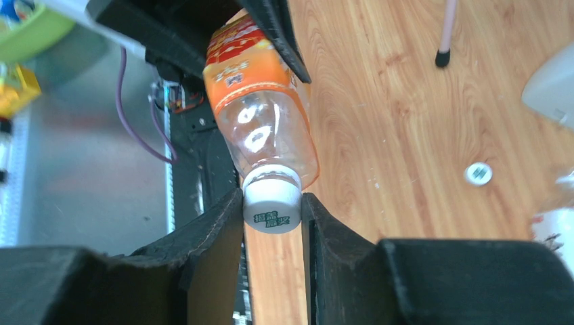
Which wording, farther from or closer to, turns 'the white cap seen at (x=271, y=196) is ___ the lens than the smaller bottle seen at (x=553, y=220)' into an incorrect statement?
Farther from.
Poking the smaller bottle seen at (x=553, y=220) so it moves toward the image's vertical centre line: right or left side?
Right.
If a robot cleared objects in order of distance from the camera, nearest first, would the smaller bottle seen at (x=553, y=220) be cleared before the white cap seen at (x=271, y=196)?
No.
Counting items across the picture from one side, which side, left or right, should you count from for the larger bottle seen at (x=256, y=89) to be counted after the smaller bottle seen at (x=553, y=220)?
Right.
